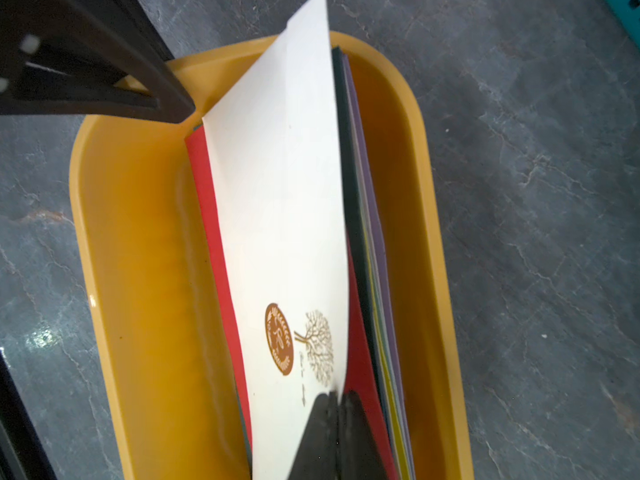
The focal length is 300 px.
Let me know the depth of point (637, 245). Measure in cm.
17.3 cm
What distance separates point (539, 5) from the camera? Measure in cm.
18.0 cm
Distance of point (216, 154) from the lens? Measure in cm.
16.8 cm
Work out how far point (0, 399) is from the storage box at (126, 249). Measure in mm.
194 mm
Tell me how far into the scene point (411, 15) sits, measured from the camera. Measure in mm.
192 mm
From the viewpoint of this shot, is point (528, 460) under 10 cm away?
no
